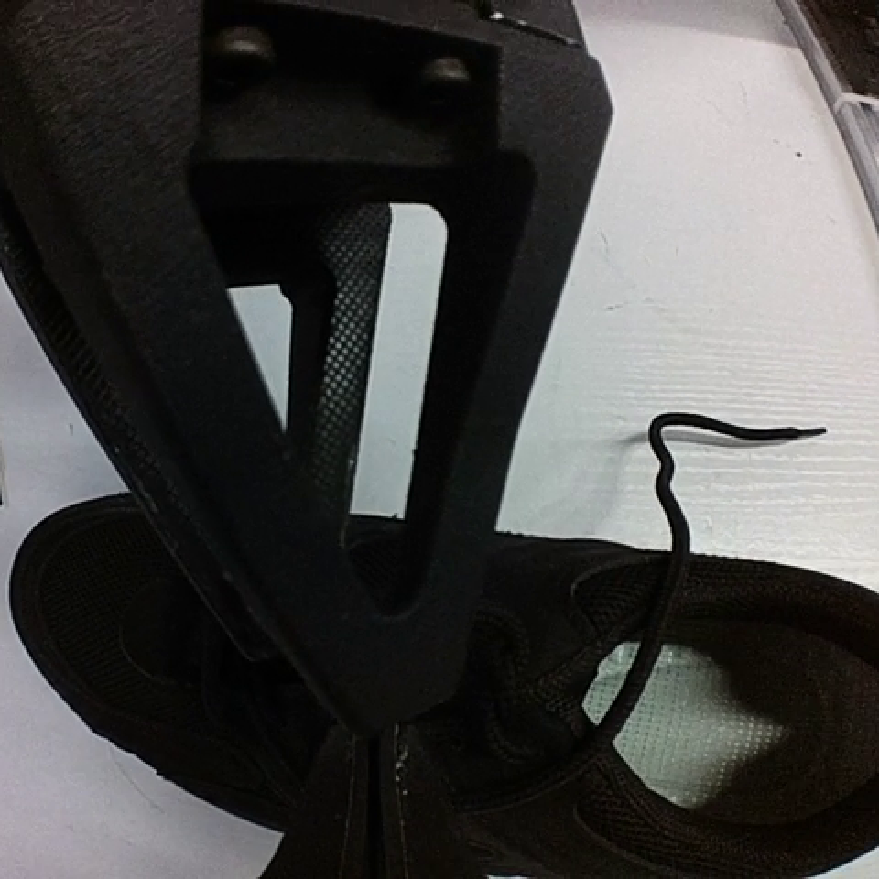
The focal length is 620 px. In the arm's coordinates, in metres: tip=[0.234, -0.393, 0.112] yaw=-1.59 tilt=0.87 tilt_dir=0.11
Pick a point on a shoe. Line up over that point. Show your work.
Shoe: pixel (795, 722)
Spot straight below the gripper: (431, 715)
Error right in the picture ~ 0.101 m
Error up in the picture ~ -0.009 m
Picture right, in the arm's axes = (cos(yaw), sin(yaw)) = (cos(-1.59), sin(-1.59)) = (-0.019, -1.000)
Picture up, in the arm's axes = (-sin(yaw), cos(yaw)) = (1.000, -0.019)
Move = error right * picture right + error up * picture up = 0.101 * (-0.019, -1.000) + (-0.009) * (1.000, -0.019) = (-0.011, -0.101) m
New position = tip + move = (0.234, -0.393) + (-0.011, -0.101) = (0.223, -0.494) m
Distance to move = sqrt((-0.011)**2 + (-0.101)**2) = 0.102 m
Lined up to begin with (within 0.02 m)? 0.102 >= 0.02, so no
